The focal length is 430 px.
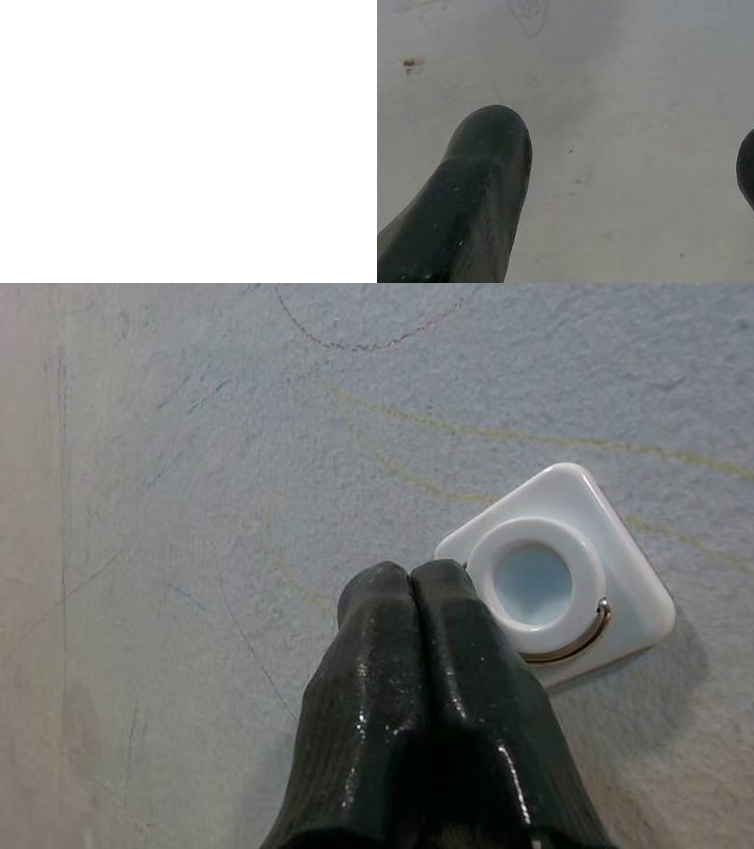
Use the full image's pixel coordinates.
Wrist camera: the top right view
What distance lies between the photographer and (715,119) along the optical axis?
14.96 inches

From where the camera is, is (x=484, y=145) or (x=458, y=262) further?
(x=484, y=145)

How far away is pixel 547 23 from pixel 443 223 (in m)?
0.289

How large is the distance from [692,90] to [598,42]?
0.094 meters

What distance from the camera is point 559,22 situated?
1.095 feet

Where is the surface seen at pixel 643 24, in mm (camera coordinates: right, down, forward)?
(61, -91, 329)

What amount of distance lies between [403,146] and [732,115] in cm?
30.7

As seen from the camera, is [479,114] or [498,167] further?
[479,114]

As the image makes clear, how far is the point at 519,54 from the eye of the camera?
0.354 metres

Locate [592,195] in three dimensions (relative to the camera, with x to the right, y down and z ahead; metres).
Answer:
(0.029, 0.056, 0.448)

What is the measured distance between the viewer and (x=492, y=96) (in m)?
0.381

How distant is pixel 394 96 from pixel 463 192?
1.136ft

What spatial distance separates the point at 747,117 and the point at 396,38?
305 mm

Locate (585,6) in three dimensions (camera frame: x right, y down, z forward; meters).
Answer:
(0.016, -0.103, 0.324)

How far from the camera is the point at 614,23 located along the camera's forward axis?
331mm

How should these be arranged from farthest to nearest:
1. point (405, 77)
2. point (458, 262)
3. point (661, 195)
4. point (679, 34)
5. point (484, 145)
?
point (661, 195) > point (405, 77) > point (679, 34) > point (484, 145) > point (458, 262)

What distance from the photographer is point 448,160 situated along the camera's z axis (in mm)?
81

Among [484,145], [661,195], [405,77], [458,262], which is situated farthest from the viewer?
[661,195]

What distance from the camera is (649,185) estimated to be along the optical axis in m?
0.435

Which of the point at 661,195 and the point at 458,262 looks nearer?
the point at 458,262

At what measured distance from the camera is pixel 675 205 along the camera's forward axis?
0.449 m

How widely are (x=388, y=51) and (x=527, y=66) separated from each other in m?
0.111

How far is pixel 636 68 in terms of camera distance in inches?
13.91
